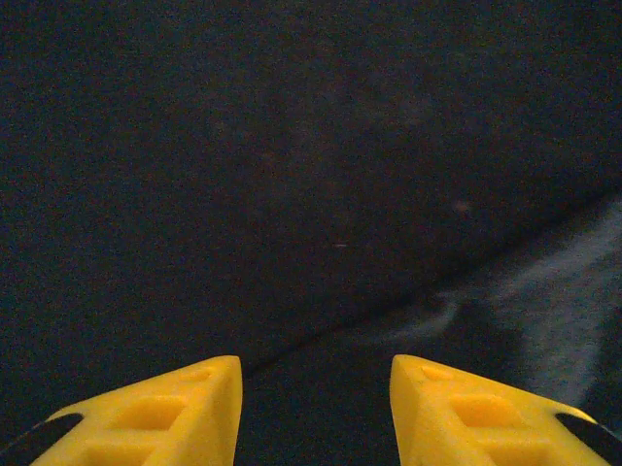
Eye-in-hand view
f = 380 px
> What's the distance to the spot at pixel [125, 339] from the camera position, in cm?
12.4 cm from the camera.
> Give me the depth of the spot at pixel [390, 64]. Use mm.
Estimated at 101 mm.
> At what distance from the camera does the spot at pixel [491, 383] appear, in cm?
It's about 7.4 cm away.
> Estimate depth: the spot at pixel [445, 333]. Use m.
Maybe 0.113 m.
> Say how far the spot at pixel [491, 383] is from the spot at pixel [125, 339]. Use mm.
Approximately 109 mm.
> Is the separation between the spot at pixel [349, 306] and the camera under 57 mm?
No.
